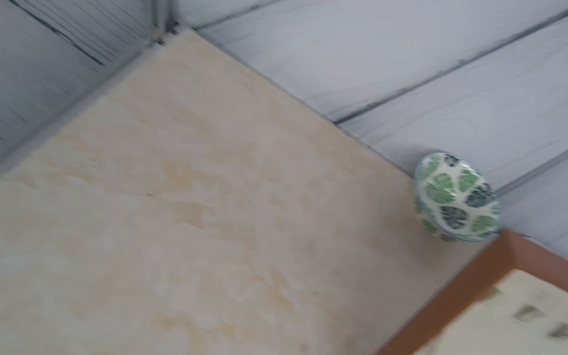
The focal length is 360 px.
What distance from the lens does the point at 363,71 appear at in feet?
1.443

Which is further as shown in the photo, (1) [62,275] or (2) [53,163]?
(2) [53,163]

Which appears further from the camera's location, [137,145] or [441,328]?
[137,145]

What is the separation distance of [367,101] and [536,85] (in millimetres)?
181

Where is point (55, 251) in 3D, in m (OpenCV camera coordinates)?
(-0.197, 0.062, 0.313)

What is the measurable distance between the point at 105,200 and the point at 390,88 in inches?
13.19

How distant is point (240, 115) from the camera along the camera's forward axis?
47.0 cm

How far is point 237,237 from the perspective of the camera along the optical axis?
0.374 m

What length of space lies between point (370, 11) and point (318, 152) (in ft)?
0.524

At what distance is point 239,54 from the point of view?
1.556 feet

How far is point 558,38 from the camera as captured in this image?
0.363 meters

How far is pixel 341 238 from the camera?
41.6 centimetres

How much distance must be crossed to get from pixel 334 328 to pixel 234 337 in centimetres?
10.5

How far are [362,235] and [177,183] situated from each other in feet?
0.727

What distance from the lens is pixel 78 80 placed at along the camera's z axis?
0.443 metres

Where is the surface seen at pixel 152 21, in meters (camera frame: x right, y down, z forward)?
(-0.157, -0.170, 0.472)

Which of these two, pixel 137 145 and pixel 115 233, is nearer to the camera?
pixel 115 233

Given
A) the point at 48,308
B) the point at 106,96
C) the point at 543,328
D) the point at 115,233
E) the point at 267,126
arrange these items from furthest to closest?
the point at 267,126
the point at 106,96
the point at 115,233
the point at 48,308
the point at 543,328

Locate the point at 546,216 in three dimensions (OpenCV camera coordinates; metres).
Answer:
(0.364, 0.051, 0.471)

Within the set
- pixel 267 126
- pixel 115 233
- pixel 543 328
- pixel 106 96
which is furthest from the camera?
pixel 267 126

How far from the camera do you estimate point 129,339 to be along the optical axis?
0.951 ft

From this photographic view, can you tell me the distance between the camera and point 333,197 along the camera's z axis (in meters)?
0.446

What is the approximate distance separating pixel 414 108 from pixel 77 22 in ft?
1.264
